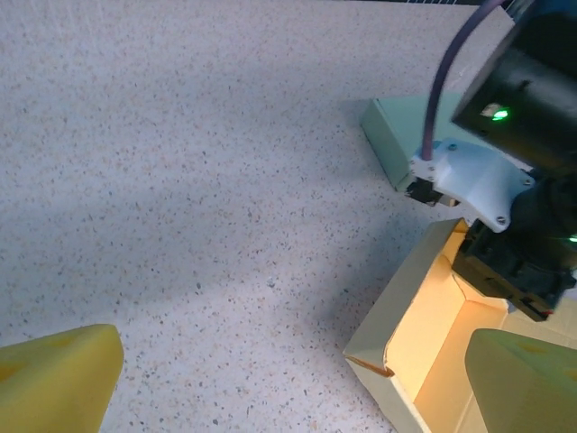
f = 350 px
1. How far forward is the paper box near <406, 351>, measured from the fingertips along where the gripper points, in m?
0.152 m.
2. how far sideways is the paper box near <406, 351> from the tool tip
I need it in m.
Right 0.098 m.
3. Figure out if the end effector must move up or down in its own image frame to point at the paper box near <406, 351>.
Down.
